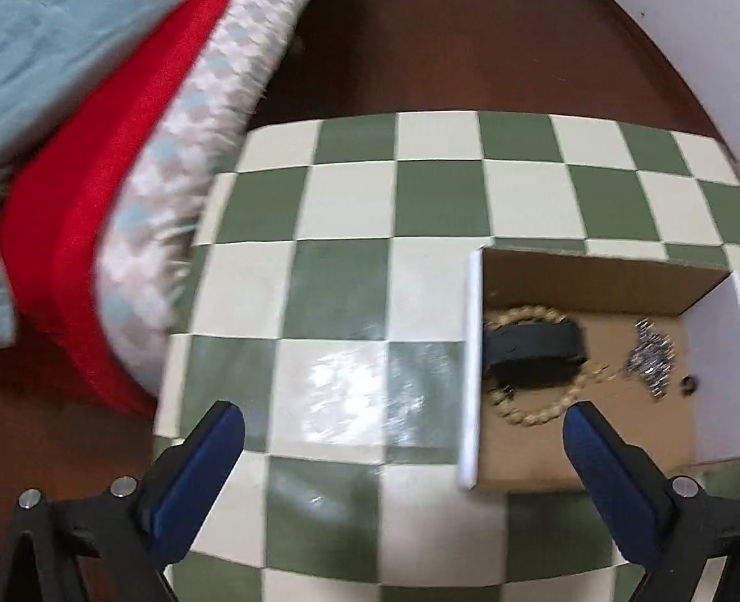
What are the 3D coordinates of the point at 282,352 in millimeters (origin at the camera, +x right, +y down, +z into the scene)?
(-60, 35, 259)

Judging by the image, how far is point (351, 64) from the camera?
109.5 cm

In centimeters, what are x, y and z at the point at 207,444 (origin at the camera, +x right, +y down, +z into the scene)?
(-4.3, 3.7, 9.0)

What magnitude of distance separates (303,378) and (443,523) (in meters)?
0.127

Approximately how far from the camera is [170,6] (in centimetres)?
46.3

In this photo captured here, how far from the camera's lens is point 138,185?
12.65 inches

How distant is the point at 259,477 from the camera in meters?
0.226

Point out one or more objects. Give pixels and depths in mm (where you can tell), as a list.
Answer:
- bed (80, 126)
- open cardboard box (716, 367): 174 mm
- small dark ring (687, 384)
- tan bead bracelet (532, 411)
- green-and-white checked table (398, 190): 300 mm

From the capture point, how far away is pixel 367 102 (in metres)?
0.995

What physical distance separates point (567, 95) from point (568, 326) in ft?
3.548

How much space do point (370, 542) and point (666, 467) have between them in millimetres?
197

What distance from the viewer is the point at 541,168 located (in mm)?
292

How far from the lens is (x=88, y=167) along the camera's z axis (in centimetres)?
31.3

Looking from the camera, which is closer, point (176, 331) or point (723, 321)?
point (723, 321)

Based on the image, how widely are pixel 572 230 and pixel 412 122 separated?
6.83 inches

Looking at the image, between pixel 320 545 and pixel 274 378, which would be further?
pixel 274 378

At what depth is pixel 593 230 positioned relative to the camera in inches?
10.31

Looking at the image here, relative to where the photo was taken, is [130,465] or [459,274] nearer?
[459,274]
